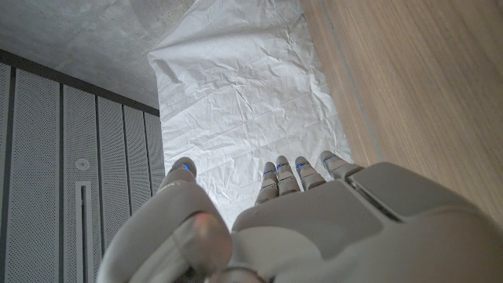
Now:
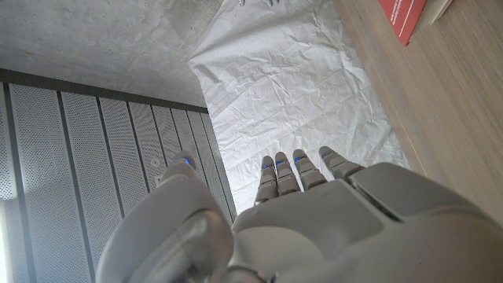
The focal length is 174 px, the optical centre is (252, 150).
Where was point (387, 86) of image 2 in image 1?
[355, 112]
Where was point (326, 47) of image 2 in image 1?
[296, 67]
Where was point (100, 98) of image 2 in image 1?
[19, 70]
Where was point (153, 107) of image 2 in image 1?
[99, 99]
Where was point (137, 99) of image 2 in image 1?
[79, 85]
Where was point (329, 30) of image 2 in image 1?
[301, 50]
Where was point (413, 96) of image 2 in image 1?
[388, 119]
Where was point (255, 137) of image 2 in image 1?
[207, 151]
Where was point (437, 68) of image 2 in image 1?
[445, 57]
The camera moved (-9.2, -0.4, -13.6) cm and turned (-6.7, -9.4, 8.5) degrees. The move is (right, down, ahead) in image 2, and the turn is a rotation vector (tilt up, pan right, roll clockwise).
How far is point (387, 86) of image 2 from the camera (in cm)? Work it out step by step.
Match in image 1: (355, 112)
Lens distortion: small, but non-square pixels can throw off triangulation
Depth by eye: about 49.6 cm
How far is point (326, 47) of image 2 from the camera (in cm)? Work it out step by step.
Match in image 1: (296, 67)
Lens distortion: small, but non-square pixels can throw off triangulation
Depth by eye: about 76.1 cm
